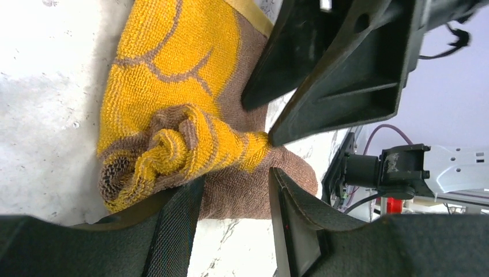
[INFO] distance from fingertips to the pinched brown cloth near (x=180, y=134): 0.052 m
